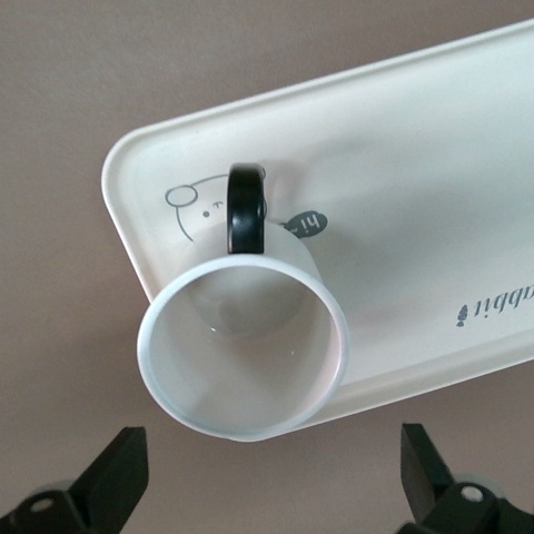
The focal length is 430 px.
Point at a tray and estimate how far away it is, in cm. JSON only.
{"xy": [447, 177], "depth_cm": 26.5}
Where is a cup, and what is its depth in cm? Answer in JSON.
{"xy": [241, 339], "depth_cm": 28.2}
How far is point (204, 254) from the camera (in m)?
0.214
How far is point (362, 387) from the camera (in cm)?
30.8
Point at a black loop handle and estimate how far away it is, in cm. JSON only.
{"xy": [245, 199], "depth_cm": 18.6}
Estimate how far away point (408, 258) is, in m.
0.282
